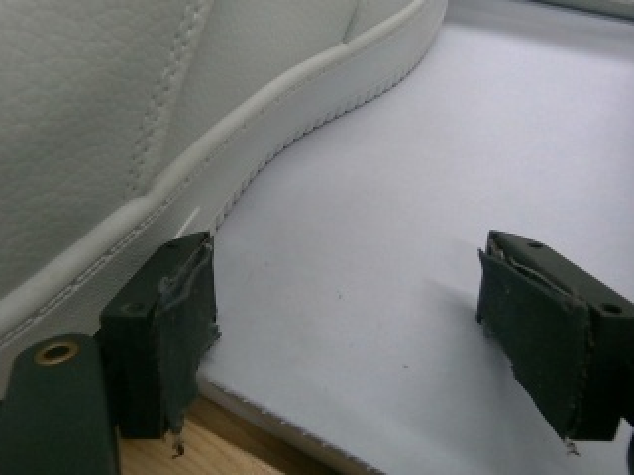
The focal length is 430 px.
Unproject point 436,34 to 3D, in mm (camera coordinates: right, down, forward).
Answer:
(55, -93, 197)

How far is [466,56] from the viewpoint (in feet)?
0.610

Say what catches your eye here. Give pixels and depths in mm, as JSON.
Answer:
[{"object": "smooth side wall", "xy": [40, 149], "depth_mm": 60}]

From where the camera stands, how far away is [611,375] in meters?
0.062

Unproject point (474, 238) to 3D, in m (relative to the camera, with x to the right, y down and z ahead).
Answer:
(0.045, 0.000, 0.123)

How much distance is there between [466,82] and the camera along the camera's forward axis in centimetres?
17.4

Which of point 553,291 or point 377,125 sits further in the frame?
point 377,125

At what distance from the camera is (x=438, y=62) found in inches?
7.20

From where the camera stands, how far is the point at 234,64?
9.5 cm

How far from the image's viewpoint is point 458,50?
0.621ft

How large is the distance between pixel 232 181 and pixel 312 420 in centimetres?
6.4

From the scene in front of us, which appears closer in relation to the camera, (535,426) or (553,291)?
(553,291)

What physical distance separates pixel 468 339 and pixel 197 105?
0.268 feet

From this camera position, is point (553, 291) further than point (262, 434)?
No

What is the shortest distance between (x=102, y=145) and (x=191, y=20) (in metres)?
0.026

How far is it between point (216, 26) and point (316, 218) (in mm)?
60

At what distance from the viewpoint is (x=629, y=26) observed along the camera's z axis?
0.204m

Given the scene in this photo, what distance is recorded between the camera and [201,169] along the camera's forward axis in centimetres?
9.7
